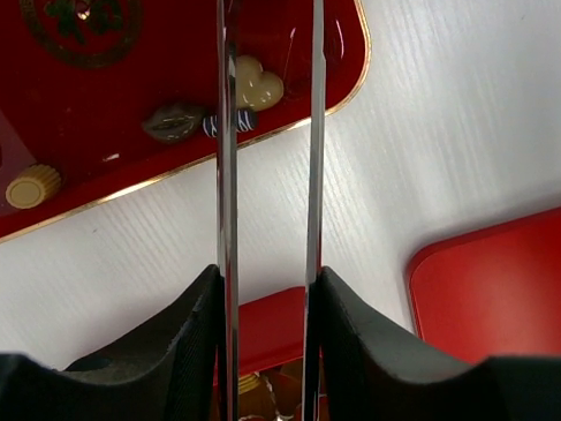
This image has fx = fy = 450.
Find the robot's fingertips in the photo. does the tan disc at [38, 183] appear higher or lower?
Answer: higher
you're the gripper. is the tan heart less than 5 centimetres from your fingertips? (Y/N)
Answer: N
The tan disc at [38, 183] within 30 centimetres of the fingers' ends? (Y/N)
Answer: Y
